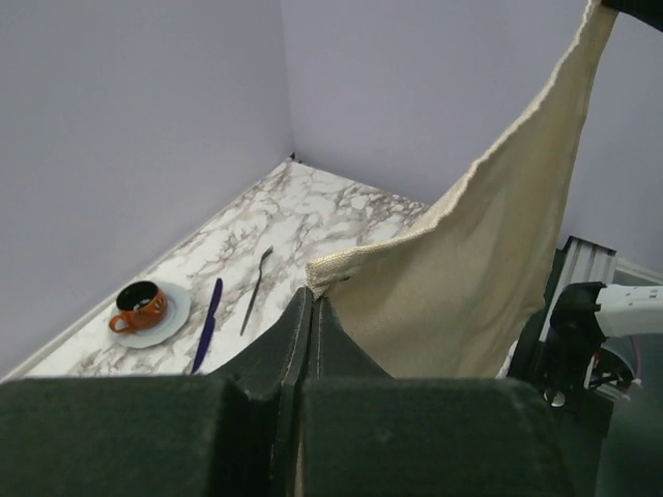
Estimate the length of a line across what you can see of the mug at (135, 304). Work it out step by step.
True size ≈ 8.6 cm
Edges: (129, 285), (143, 329)
Size in the image = sqrt((143 - 129)^2 + (329 - 285)^2) = 46 px
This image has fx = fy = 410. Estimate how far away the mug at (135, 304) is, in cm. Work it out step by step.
Distance = focal length * true size / size in the image = 410 * 8.6 / 46 = 76.7 cm
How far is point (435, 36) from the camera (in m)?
0.78
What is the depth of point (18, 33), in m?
0.54
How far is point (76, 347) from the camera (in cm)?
72.6
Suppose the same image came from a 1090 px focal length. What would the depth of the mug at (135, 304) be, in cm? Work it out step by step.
Distance = focal length * true size / size in the image = 1090 * 8.6 / 46 = 203.8 cm
